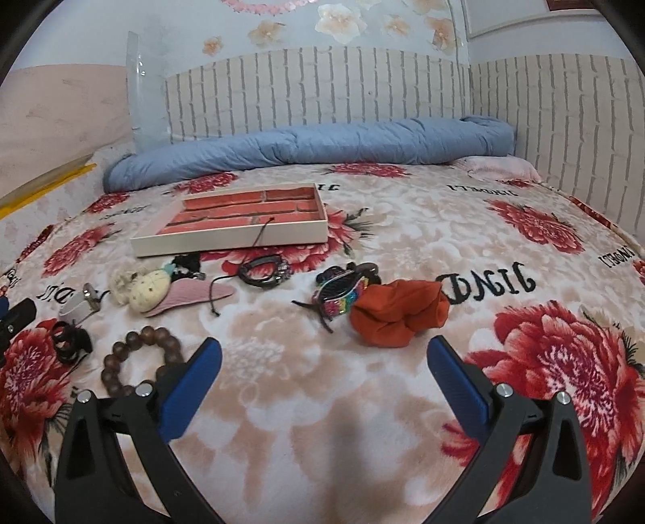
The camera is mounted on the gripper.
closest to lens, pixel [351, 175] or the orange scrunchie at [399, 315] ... the orange scrunchie at [399, 315]
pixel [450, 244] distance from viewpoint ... 33.5cm
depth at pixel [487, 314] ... 20.9cm
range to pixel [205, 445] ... 11.2cm
